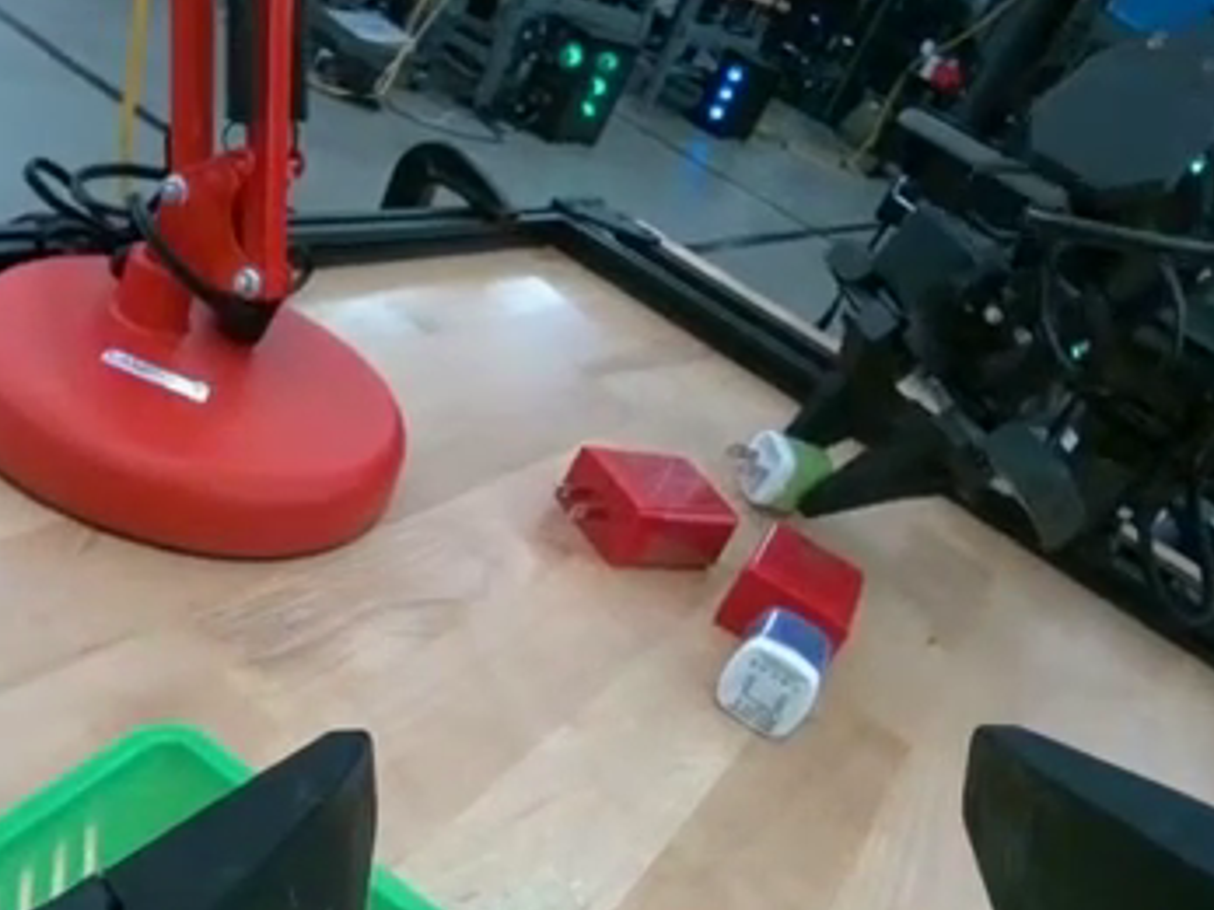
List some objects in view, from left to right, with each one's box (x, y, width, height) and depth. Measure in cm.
1. black computer tower: [514, 21, 119, 123], 486.3 cm
2. small red box: [556, 444, 182, 123], 42.0 cm
3. black computer tower: [686, 52, 91, 88], 588.6 cm
4. small red box: [714, 525, 150, 126], 42.6 cm

